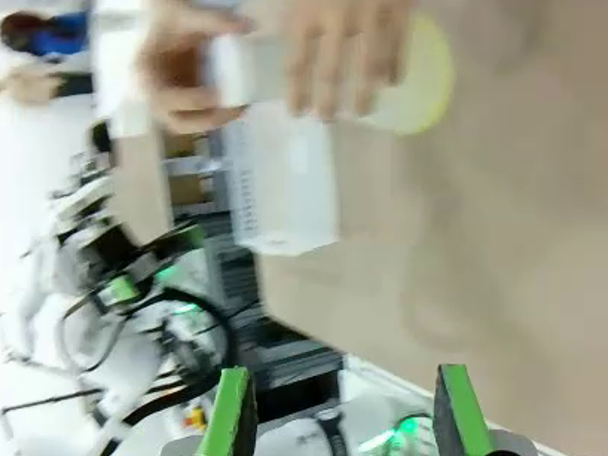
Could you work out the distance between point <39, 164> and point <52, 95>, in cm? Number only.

54

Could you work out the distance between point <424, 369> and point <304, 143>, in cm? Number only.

34

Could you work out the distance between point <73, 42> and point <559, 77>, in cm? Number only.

414

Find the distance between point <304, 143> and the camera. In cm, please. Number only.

73

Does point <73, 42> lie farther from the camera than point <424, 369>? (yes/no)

Yes.

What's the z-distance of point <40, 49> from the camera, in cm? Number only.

363

